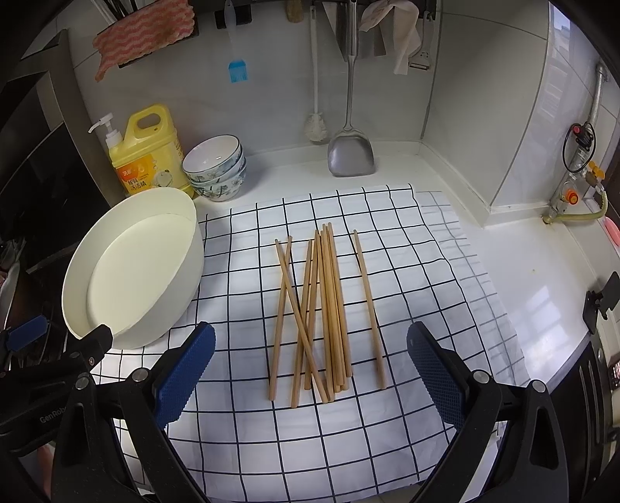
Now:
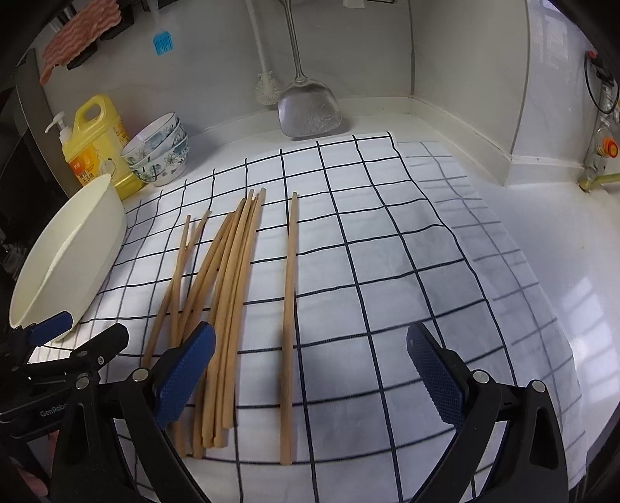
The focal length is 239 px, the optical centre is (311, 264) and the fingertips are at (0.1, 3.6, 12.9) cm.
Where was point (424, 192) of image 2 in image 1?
[433, 235]
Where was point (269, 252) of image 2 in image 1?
[348, 273]
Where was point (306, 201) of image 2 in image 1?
[362, 237]
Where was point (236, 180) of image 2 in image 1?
[305, 212]
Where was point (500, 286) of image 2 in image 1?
[473, 295]
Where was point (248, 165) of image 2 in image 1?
[313, 201]
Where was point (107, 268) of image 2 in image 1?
[200, 277]
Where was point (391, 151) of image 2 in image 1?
[412, 200]
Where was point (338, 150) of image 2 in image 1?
[377, 197]
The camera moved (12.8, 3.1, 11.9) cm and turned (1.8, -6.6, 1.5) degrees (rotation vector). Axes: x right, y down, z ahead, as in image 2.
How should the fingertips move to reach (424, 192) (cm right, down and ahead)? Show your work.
Match in image 1: (433, 235)
Lens distortion: too large to triangulate
Depth ≈ 22.5 cm
Right of the camera ≈ 12.0 cm
Down from the camera ≈ -7.6 cm
From the fingertips = (right, down, depth) - fingertips = (12.0, -7.6, 22.5) - (0.1, 3.6, 12.9) = (11.9, -11.2, 9.6) cm
Between the fingers? no
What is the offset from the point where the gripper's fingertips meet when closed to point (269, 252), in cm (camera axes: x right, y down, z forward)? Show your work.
Match in image 1: (348, 273)
Lens distortion: small
Corrected for the turn = (348, 273) rotated by (-1.8, 6.6, -1.5) degrees = (377, 279)
Shift in x = 377 - 269 = 108 px
Pixels from centre = 377 - 311 = 66 px
Depth = (focal length * move right - pixels from centre * move ahead) / shift = (239 * 12.8 - 66 * 11.9) / 108 = (3059.2 - 785.4) / 108 = 2273.8 / 108 = 21.1 cm
Right of the camera = (x - centre x) * depth / focal length = (269 - 311) * 21.1 / 239 = -3.7 cm
Down from the camera = (y - centre y) * depth / focal length = (252 - 264) * 21.1 / 239 = -1.1 cm
From the fingertips = (right, down, depth) - fingertips = (-3.7, -1.1, 21.1) - (0.1, 3.6, 12.9) = (-3.8, -4.7, 8.2) cm
Between the fingers? no
